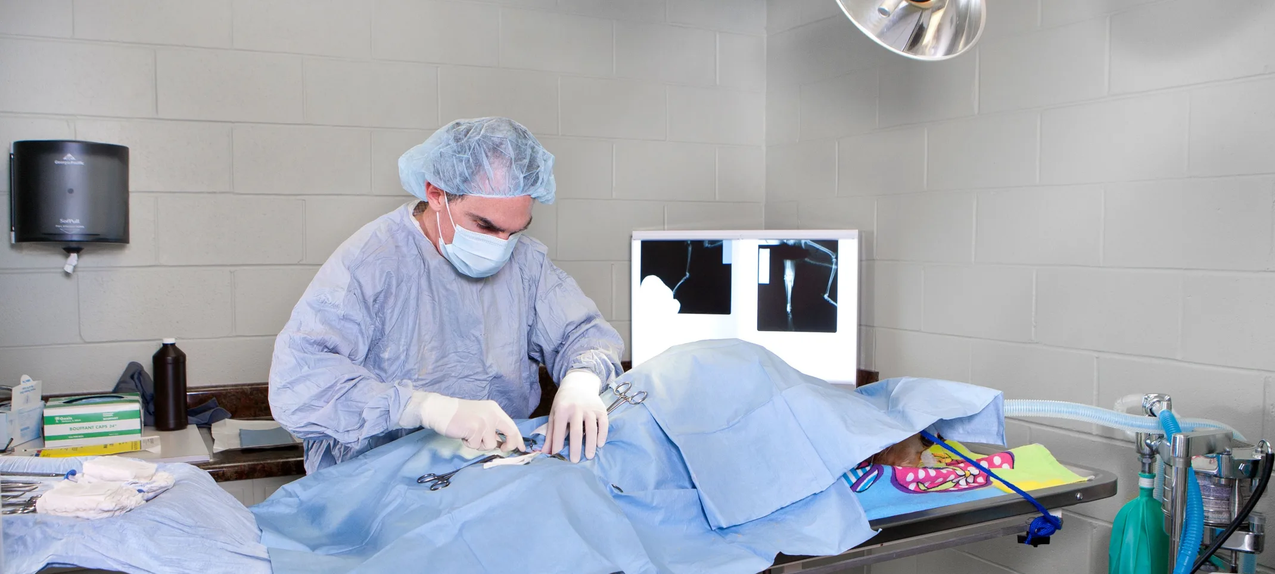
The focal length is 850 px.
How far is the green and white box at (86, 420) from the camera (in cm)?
205.5
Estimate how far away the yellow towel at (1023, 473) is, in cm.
171.2
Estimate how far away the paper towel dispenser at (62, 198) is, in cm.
213.9
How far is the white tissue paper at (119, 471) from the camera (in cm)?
129.9
